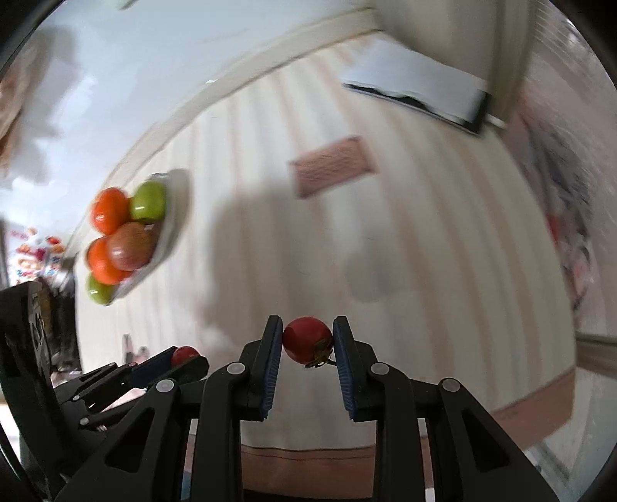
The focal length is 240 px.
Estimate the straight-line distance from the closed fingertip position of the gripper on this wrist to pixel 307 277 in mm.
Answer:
82

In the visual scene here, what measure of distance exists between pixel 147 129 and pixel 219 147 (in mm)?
208

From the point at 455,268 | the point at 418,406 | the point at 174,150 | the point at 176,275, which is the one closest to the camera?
the point at 418,406

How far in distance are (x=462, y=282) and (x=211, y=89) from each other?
43.5 cm

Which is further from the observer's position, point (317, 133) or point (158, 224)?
point (158, 224)

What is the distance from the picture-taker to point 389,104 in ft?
0.678

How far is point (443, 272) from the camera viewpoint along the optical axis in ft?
0.542

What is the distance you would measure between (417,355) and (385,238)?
0.098 meters

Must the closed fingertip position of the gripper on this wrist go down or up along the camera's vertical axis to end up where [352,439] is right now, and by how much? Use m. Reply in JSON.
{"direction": "down", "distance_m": 0.117}

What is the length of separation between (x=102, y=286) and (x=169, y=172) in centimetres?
22.7

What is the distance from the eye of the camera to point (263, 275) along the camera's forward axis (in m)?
0.225

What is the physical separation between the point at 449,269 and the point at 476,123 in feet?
0.493

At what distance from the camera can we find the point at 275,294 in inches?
8.52

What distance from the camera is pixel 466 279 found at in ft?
0.514

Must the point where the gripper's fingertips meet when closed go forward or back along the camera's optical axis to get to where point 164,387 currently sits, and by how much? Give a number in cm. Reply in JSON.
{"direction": "back", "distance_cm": 6.9}

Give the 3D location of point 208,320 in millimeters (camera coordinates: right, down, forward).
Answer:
(-109, 64, 242)

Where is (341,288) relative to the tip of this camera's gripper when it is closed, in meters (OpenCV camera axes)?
(0.028, -0.015, 0.065)

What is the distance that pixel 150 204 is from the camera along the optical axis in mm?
261

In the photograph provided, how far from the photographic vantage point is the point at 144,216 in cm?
26.2

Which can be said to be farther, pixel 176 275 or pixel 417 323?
pixel 176 275

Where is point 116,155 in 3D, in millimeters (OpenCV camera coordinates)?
(-398, -222, 341)

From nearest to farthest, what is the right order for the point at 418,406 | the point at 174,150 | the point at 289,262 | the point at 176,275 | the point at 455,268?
the point at 418,406
the point at 455,268
the point at 289,262
the point at 176,275
the point at 174,150

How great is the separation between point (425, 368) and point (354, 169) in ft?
0.602

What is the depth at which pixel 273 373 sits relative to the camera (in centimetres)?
8.4

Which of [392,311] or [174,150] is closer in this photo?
[392,311]

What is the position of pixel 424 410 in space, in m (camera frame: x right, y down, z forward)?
(0.038, 0.048, 0.060)

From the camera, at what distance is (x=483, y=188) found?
0.160 m
